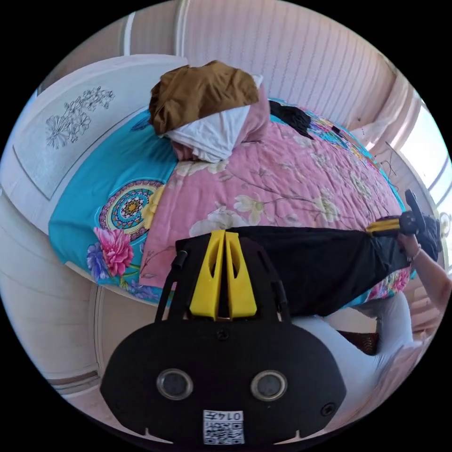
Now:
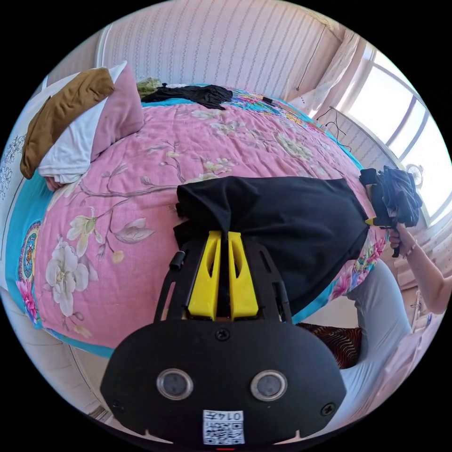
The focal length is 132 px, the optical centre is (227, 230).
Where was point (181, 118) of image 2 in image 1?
[288, 141]
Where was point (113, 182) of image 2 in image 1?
[267, 181]
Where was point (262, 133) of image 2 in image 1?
[341, 169]
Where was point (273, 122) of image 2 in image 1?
[346, 158]
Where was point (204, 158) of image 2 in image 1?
[318, 185]
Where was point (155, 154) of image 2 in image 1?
[289, 171]
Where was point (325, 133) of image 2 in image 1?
[379, 171]
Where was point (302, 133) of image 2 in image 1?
[365, 171]
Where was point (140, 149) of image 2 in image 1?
[273, 160]
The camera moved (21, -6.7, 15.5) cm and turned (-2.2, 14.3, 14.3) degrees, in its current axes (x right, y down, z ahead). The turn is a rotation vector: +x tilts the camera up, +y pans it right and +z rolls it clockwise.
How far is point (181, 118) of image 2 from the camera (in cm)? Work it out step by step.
Match in image 1: (288, 141)
Lens distortion: too large to triangulate
Estimated depth ≈ 36.2 cm
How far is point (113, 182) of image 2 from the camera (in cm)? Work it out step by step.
Match in image 1: (267, 181)
Lens distortion: too large to triangulate
Estimated depth ≈ 19.6 cm
